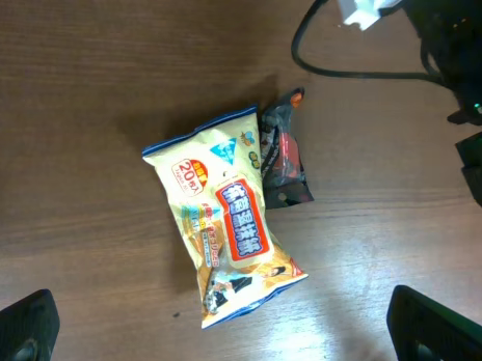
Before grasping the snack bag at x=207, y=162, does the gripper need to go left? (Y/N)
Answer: Y
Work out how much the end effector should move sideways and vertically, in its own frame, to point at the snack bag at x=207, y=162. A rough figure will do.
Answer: left: 2 cm / down: 6 cm
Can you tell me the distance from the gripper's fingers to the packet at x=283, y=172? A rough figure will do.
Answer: 30 cm
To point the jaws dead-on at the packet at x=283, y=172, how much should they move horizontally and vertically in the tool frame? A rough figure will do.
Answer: right: 6 cm / down: 8 cm
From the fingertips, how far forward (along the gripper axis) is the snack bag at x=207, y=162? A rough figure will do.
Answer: 26 cm
